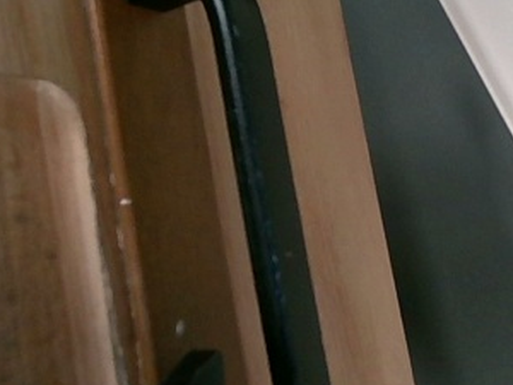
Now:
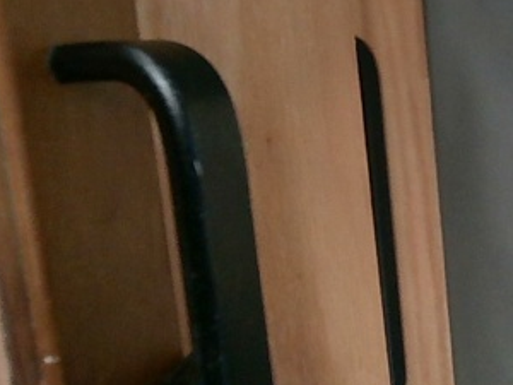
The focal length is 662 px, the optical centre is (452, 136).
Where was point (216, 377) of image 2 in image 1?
on the gripper
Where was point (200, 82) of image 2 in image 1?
on the gripper
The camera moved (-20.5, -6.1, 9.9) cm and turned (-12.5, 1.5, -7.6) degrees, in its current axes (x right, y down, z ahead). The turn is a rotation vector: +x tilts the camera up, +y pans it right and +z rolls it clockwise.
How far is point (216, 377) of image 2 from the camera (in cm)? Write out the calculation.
Same point in image 1: it moves with the camera, so can't triangulate
Estimated depth ≈ 11.1 cm
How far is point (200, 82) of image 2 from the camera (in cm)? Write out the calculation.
Same point in image 1: it moves with the camera, so can't triangulate
Estimated depth ≈ 11.6 cm
